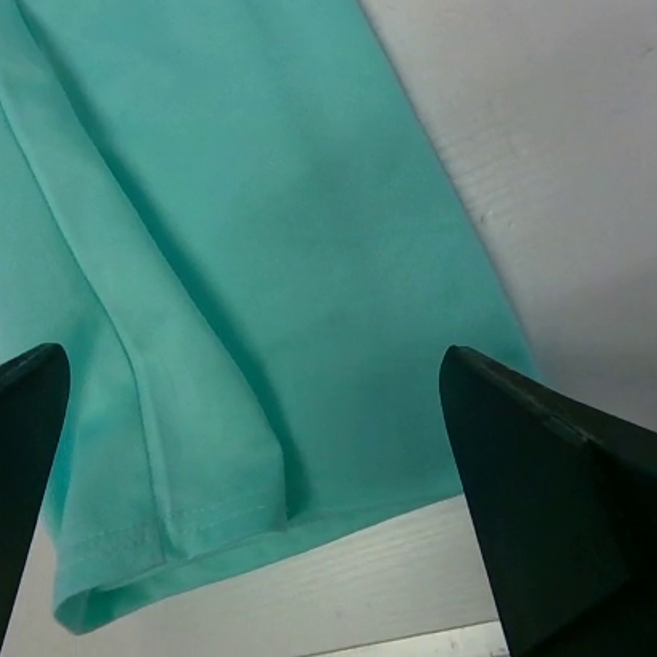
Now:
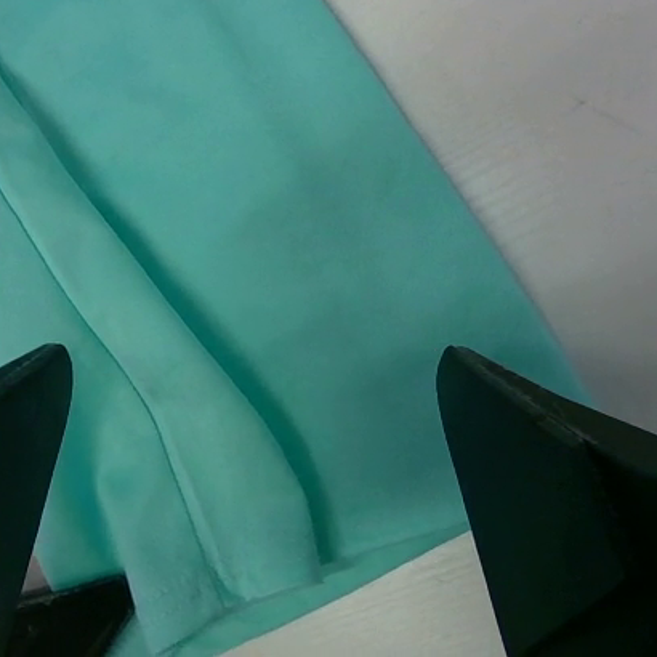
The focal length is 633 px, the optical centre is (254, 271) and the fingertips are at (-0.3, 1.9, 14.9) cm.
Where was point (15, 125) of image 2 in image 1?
[31, 67]
